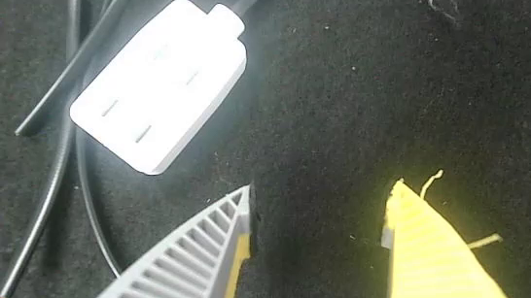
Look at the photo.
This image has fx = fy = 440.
**Question:** how wide is the white outlet socket, more than 5cm?
**Answer:** No

**Question:** What is the depth value of the white outlet socket? Report lengths in cm.
**Answer:** 13.2cm or so.

**Question:** How long is the white outlet socket, measured along its longest visible side? Report lengths in cm.
**Answer:** Maybe 5.7cm.

